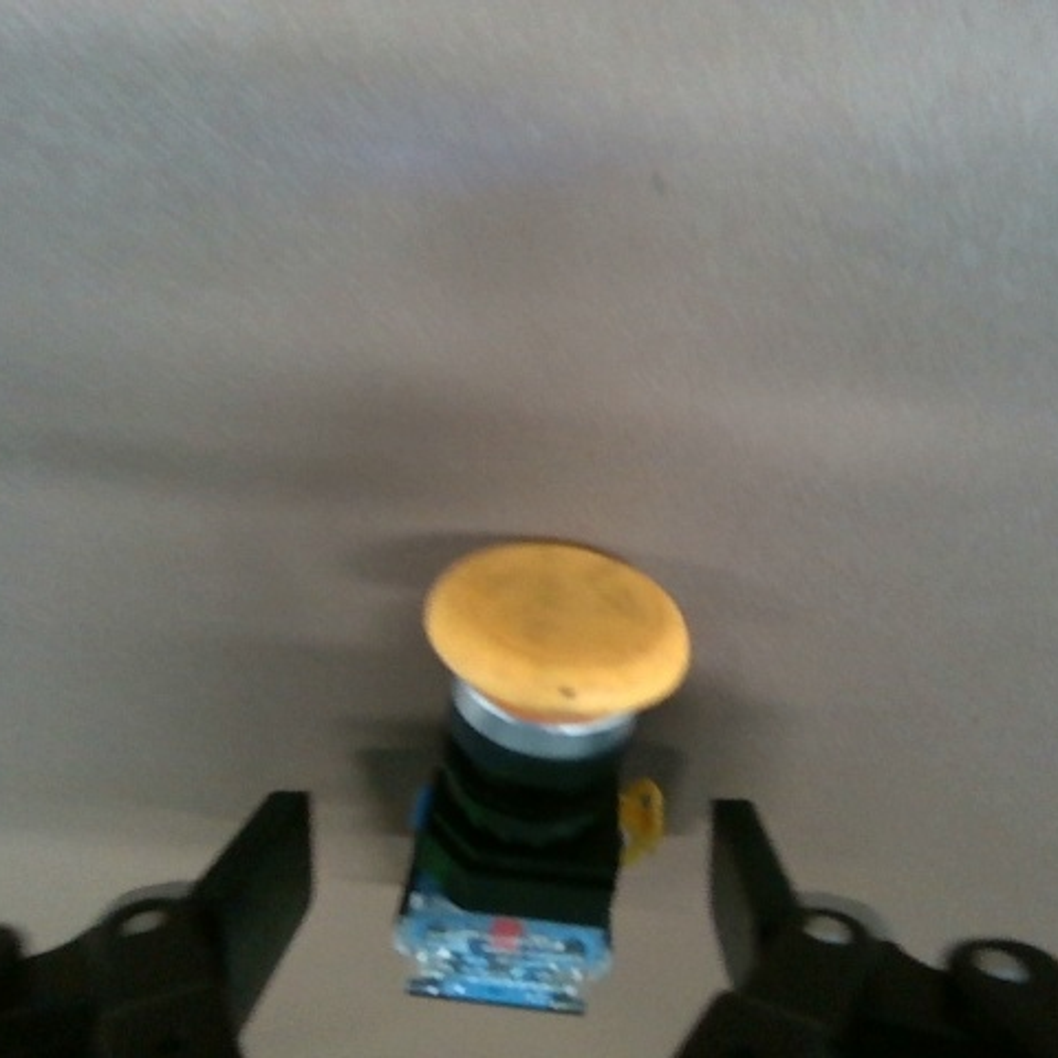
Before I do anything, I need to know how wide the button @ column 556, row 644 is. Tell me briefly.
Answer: Probably around 3.9 cm.
